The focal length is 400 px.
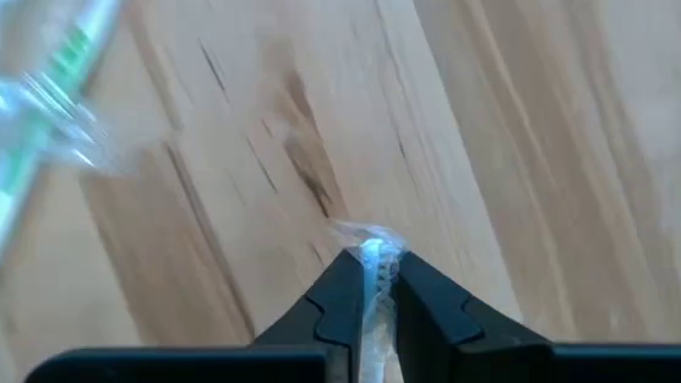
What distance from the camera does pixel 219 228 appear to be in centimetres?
13.6

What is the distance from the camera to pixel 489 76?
0.127 metres

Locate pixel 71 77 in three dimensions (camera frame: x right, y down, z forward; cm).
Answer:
(-9.3, -3.9, 13.6)

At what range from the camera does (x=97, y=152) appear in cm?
13.8

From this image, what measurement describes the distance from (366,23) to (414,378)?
105 millimetres

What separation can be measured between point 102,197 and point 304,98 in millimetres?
79

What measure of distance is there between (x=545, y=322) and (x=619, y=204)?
0.045 metres

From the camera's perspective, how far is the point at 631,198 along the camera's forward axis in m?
0.125

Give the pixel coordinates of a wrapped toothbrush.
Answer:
(372,293)

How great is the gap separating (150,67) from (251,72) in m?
0.036

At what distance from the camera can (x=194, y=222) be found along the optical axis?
0.136 m

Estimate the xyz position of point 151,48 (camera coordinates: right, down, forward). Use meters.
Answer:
(-0.064, -0.049, 0.134)

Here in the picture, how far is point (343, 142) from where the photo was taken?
5.16 inches

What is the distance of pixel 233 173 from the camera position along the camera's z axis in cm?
13.4

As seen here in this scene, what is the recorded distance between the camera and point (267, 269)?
0.444 feet
